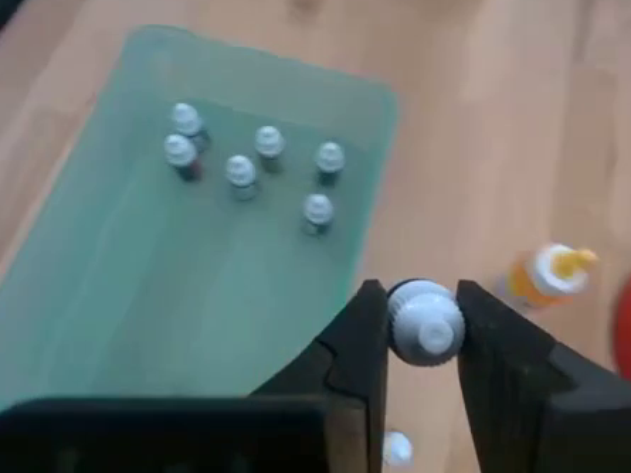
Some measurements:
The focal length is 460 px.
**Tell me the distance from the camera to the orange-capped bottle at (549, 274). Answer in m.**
0.245m

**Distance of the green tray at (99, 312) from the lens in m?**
0.326m

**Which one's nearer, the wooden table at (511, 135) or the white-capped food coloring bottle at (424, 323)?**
the white-capped food coloring bottle

